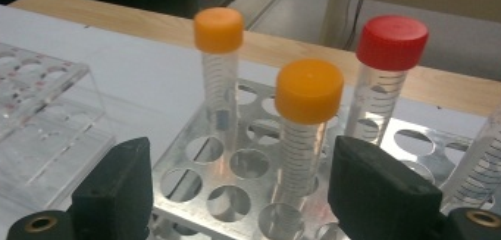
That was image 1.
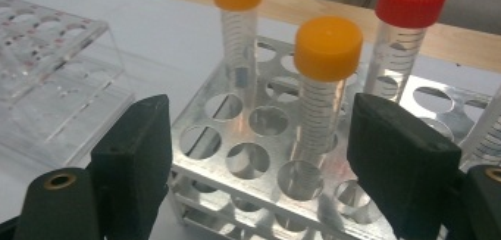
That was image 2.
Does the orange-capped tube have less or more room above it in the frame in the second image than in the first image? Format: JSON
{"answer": "less"}
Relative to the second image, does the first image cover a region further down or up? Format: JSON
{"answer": "up"}
